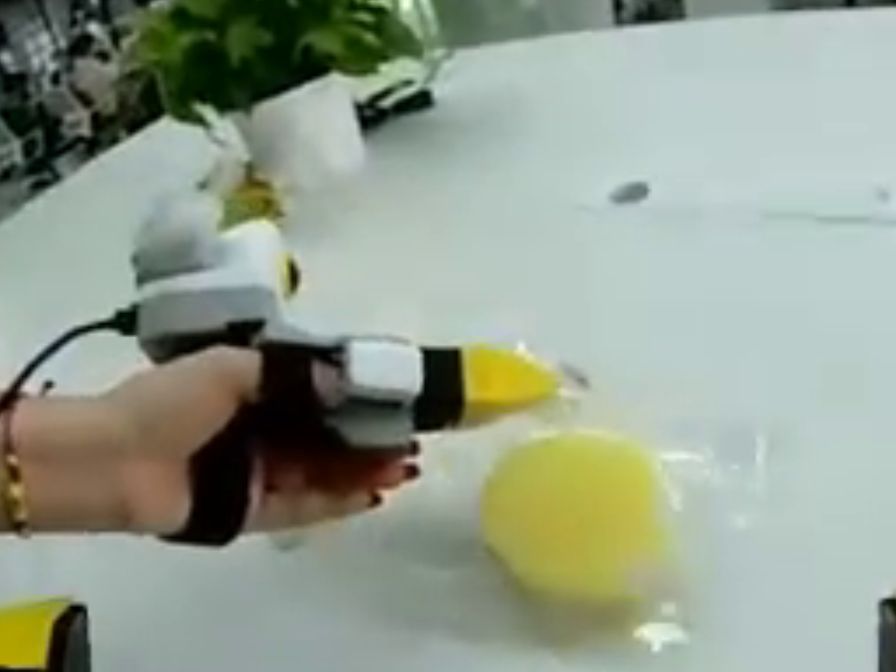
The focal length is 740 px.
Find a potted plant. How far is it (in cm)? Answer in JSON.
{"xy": [264, 40], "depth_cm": 74.6}
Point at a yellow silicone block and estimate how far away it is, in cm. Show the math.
Pixel: (575, 502)
Opposite edges: (484, 518), (666, 518)
Size in pixels = 666 - 484 = 182 px
Real size: about 7.8 cm
Distance = focal length * real size / size in pixels = 740 * 7.8 / 182 = 31.7 cm
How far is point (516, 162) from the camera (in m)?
0.772
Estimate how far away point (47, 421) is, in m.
0.254
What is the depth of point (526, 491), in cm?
31.3
